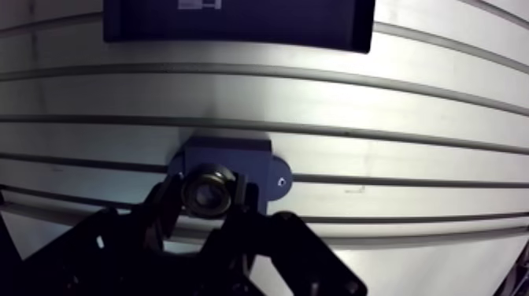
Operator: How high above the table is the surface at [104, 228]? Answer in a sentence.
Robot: Its height is 16.5 centimeters.
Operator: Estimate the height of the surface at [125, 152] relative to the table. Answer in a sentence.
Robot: It's 0.0 centimeters up.
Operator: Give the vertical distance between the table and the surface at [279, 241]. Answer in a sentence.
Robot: It's 16.1 centimeters up.
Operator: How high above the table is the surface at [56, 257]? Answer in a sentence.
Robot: It's 18.8 centimeters up.
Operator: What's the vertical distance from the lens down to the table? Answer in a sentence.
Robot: The camera is at 25.4 centimeters.
